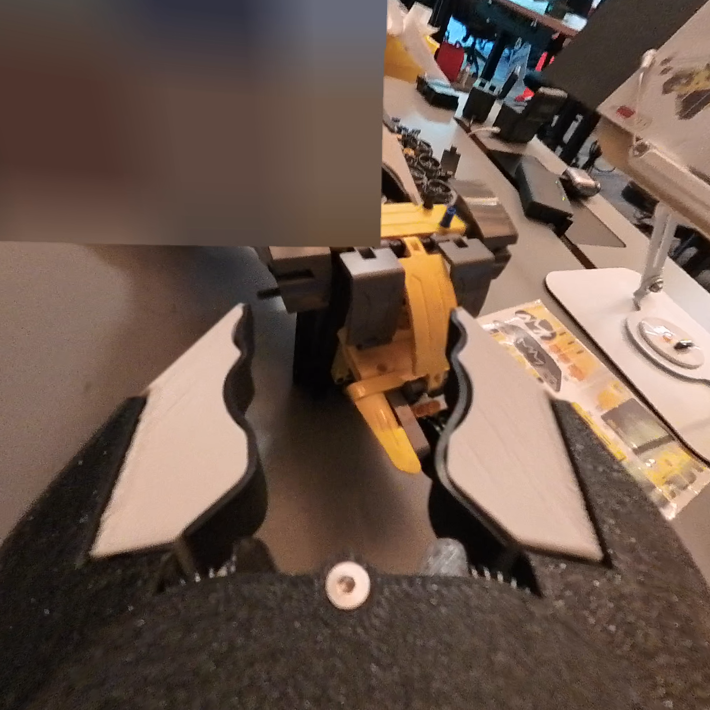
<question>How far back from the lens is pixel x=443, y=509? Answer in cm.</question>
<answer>7.6 cm</answer>
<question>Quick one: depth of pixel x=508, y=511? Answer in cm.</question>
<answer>6.7 cm</answer>
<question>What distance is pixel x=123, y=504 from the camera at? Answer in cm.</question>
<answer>6.7 cm</answer>
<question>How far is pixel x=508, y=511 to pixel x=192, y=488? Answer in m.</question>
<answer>0.056 m</answer>
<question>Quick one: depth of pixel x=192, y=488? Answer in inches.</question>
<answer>2.8 in</answer>
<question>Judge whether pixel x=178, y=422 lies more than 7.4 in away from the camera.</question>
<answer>No</answer>
